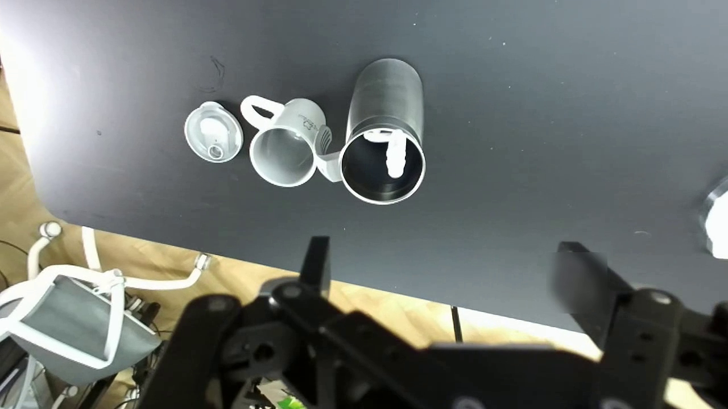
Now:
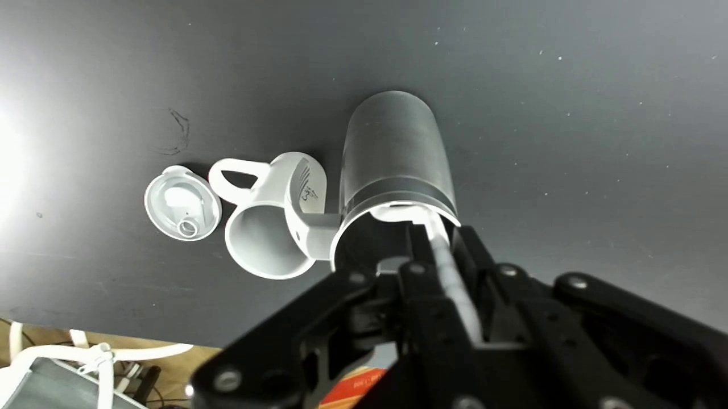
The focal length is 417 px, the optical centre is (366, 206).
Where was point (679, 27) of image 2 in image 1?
[589, 28]
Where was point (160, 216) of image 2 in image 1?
[195, 140]
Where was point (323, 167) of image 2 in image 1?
[323, 112]
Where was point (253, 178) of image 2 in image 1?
[271, 114]
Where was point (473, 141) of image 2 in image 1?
[438, 101]
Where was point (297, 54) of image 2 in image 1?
[311, 23]
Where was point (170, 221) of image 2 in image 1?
[202, 146]
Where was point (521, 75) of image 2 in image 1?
[475, 53]
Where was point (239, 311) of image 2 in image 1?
[248, 226]
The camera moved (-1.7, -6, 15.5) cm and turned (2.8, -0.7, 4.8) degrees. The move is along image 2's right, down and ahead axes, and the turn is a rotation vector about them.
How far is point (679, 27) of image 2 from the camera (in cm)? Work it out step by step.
In image 1: (589, 28)
Lens distortion: small
With the camera's turn undone = (589, 28) rotated by (-2.8, 0.7, -4.8) degrees = (576, 33)
Disparity in x = 576 - 679 = -103 px
Pixels from centre = 576 - 366 = 210 px
Depth = (focal length * move right - pixels from centre * move ahead) / disparity = (417 * (-1.7) - 210 * 15.5) / (-103) = (-708.9 - 3255) / (-103) = -3963.9 / (-103) = 38.5 cm
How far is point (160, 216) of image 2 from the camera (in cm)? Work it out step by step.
In image 1: (195, 140)
Lens distortion: small
With the camera's turn undone = (195, 140) rotated by (-2.8, 0.7, -4.8) degrees = (198, 175)
Disparity in y = 175 - 216 = -41 px
Pixels from centre = 175 - 206 = -31 px
Depth = (focal length * move down - pixels from centre * move ahead) / disparity = (417 * (-6) - (-31) * 15.5) / (-41) = (-2502 - (-480.5)) / (-41) = -2021.5 / (-41) = 49.3 cm
